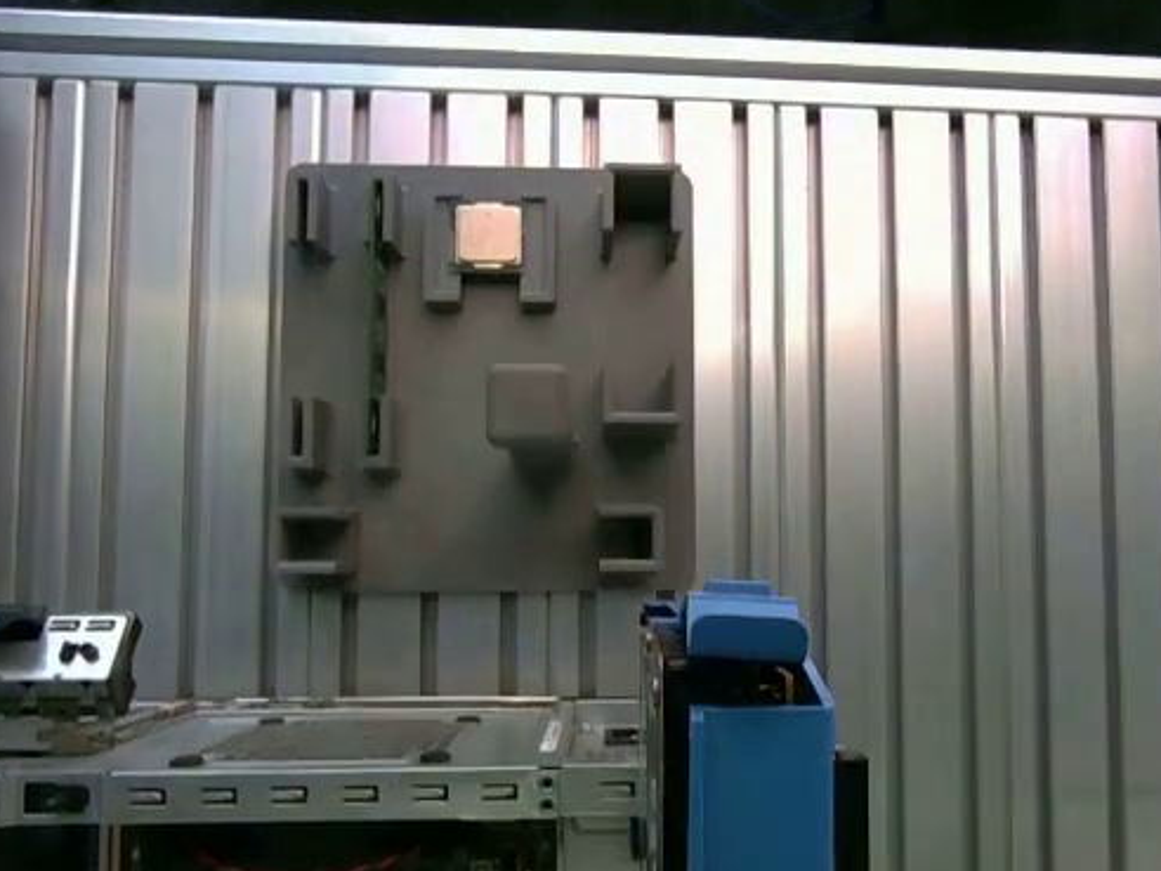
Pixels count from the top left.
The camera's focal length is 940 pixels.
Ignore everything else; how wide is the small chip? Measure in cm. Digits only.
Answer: 3.2
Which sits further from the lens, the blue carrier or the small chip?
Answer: small chip
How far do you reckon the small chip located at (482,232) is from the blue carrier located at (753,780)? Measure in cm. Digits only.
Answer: 39.0
